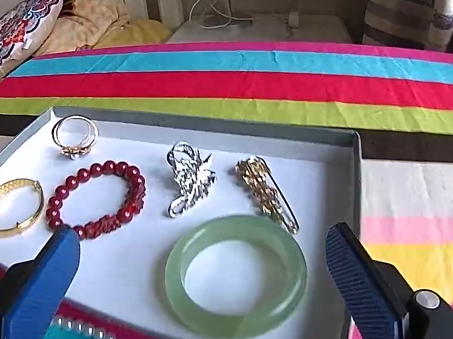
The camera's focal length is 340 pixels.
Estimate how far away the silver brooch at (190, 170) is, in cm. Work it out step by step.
Physical size ≈ 4.6 cm
Edges: (190, 145), (192, 206)
Apparent size = √((192 − 190)² + (206 − 145)²) = 61 px
Depth = focal length × physical size ÷ apparent size = 340 × 4.6 ÷ 61 = 25.6 cm
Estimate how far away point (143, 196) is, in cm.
24.8
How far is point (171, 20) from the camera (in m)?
1.130
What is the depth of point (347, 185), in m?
0.227
